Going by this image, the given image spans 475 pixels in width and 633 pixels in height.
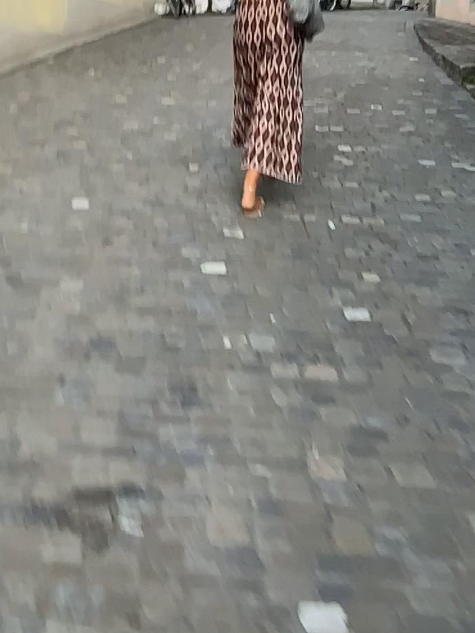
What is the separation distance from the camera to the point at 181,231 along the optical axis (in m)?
4.62

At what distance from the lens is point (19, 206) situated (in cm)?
465

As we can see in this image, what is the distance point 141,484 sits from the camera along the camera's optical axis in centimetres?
264

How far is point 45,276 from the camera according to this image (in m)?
4.05

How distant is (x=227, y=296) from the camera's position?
13.2ft

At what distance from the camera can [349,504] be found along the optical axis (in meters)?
2.69

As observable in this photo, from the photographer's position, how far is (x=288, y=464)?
9.31 feet

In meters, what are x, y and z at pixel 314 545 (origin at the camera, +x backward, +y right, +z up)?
(-2.50, 0.17, -0.50)

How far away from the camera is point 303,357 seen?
11.6 feet

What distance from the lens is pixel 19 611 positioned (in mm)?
2173
